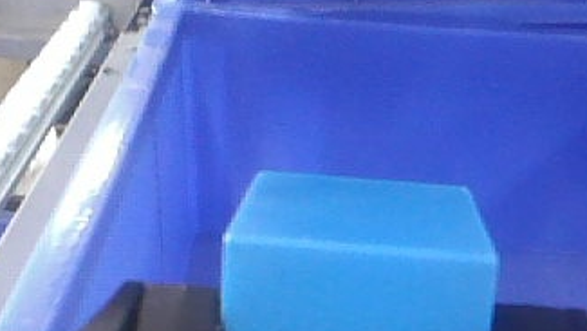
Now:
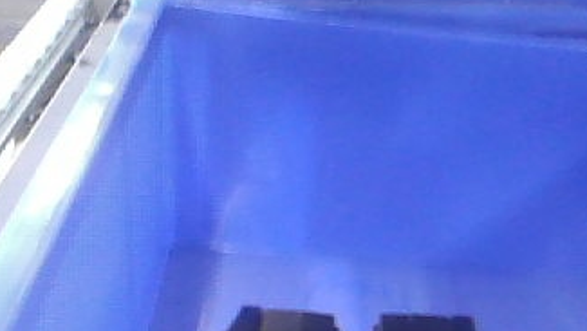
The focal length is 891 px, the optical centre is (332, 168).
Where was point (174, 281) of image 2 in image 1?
[199, 264]
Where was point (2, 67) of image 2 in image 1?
[30, 78]
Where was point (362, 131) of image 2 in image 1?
[367, 121]
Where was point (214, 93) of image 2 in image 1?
[230, 91]
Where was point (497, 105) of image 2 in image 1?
[490, 93]
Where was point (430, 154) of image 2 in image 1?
[431, 140]
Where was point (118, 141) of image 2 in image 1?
[148, 133]
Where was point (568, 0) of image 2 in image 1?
out of view
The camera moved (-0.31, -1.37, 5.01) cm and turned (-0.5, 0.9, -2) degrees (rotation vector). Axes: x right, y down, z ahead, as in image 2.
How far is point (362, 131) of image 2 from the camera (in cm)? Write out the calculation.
In image 1: (367, 121)
Lens distortion: small
Corrected for the turn = (367, 121) rotated by (0.5, -0.9, 2) degrees = (355, 114)
Disparity in y = 114 - 131 = -17 px
Pixels from centre = 114 - 168 = -54 px
Depth = (focal length * move down - pixels from centre * move ahead) / disparity = (891 * (-1.37) - (-54) * 5.01) / (-17) = (-1220.67 - (-270.54)) / (-17) = -950.13 / (-17) = 55.9 cm
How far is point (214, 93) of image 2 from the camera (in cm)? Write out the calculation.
In image 1: (230, 91)
Lens distortion: small
Corrected for the turn = (230, 91) rotated by (0.5, -0.9, 2) degrees = (219, 79)
Disparity in y = 79 - 93 = -14 px
Pixels from centre = 79 - 168 = -89 px
Depth = (focal length * move down - pixels from centre * move ahead) / disparity = (891 * (-1.37) - (-89) * 5.01) / (-14) = (-1220.67 - (-445.89)) / (-14) = -774.78 / (-14) = 55.3 cm
